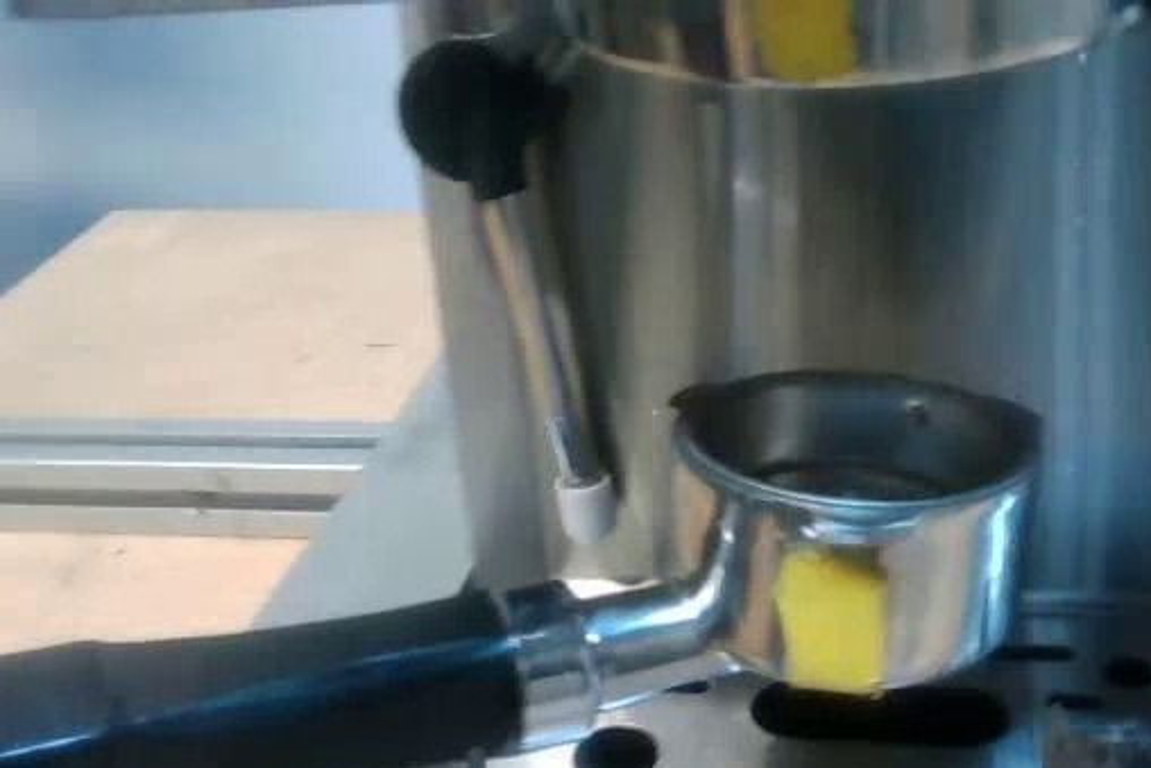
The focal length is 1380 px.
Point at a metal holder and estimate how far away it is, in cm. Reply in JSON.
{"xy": [862, 544], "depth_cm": 22.4}
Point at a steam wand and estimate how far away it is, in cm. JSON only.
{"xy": [540, 343], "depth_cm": 30.7}
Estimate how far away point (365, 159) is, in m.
0.796
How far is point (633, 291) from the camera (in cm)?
29.8
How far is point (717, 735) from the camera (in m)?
0.301
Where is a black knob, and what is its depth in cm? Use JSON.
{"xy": [465, 109], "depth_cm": 27.0}
